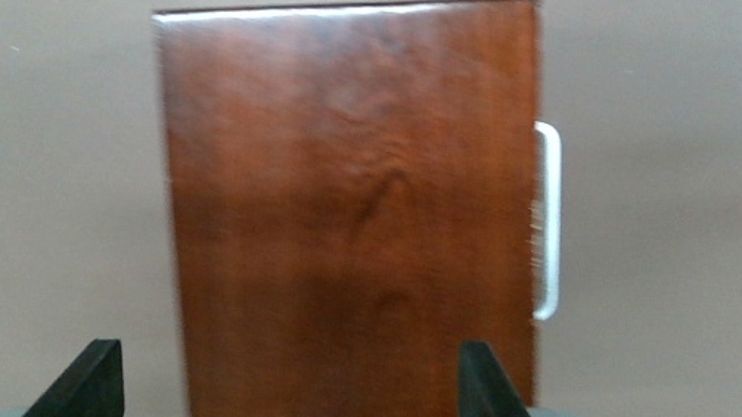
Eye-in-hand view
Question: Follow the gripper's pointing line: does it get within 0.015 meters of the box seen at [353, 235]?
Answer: nope

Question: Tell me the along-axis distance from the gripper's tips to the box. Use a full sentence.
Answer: Projected onto the approach axis, the distance from the fingertips to the box comes to 0.232 meters.

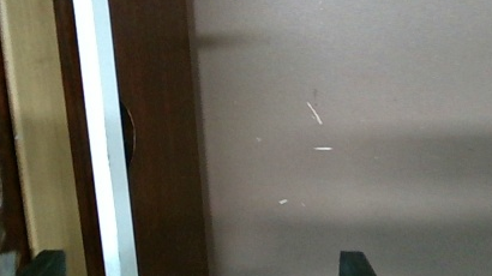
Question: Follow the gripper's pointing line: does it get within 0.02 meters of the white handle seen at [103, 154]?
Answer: nope

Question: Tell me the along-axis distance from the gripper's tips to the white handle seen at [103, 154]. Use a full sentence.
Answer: Projected onto the approach axis, the distance from the fingertips to the white handle seen at [103, 154] comes to 0.009 meters.

